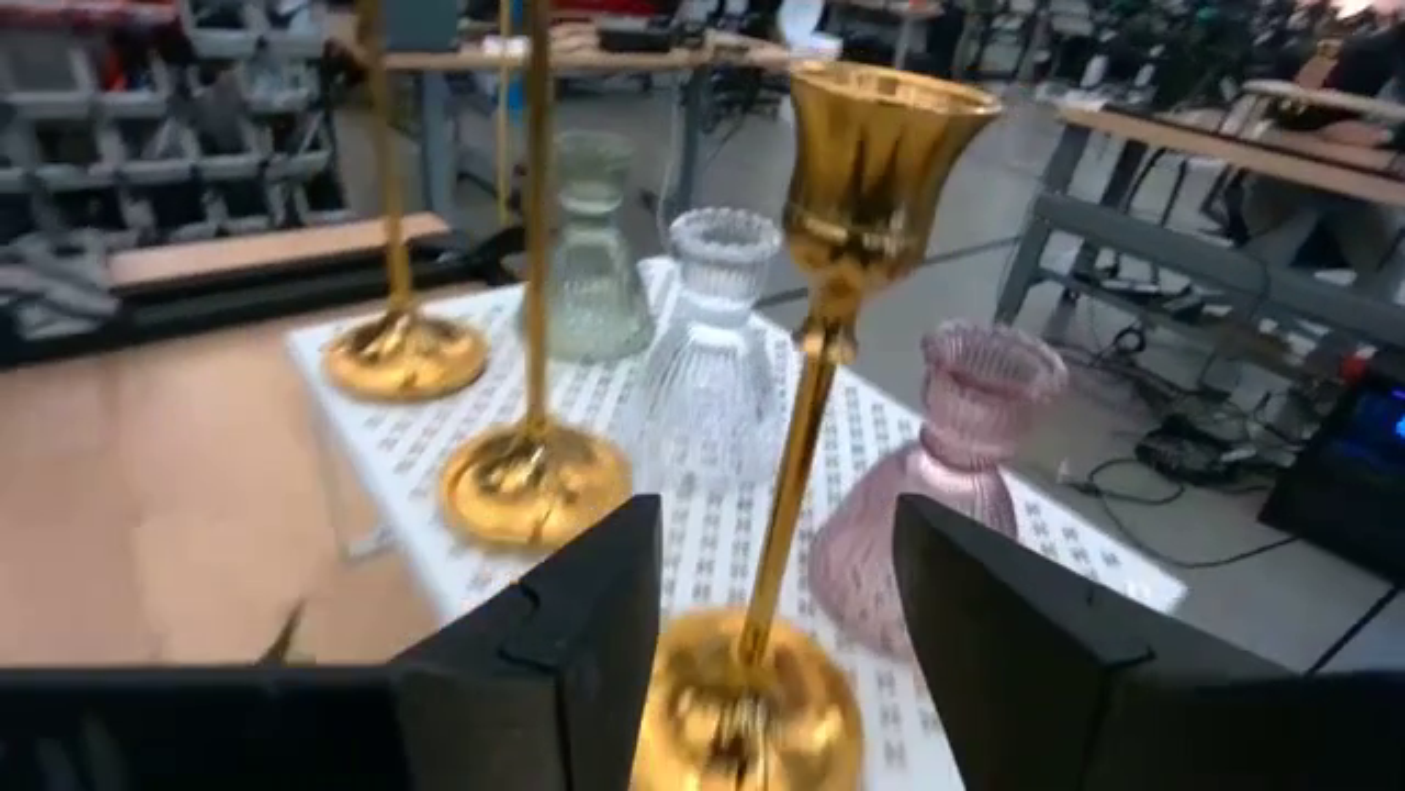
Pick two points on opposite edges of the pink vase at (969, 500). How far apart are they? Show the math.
Actual size ≈ 4.1 cm
Edge pixels: (887, 456), (1014, 525)
Apparent size = √((1014 − 887)² + (525 − 456)²) = 145 px
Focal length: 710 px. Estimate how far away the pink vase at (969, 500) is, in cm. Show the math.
Distance from the camera = focal length × actual size / apparent size = 710 × 4.1 / 145 = 20.1 cm
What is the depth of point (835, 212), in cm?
11.5
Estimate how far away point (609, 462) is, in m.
0.27
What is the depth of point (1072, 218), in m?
2.36
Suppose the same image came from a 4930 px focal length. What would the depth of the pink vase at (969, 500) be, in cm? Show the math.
Distance from the camera = focal length × actual size / apparent size = 4930 × 4.1 / 145 = 139.4 cm
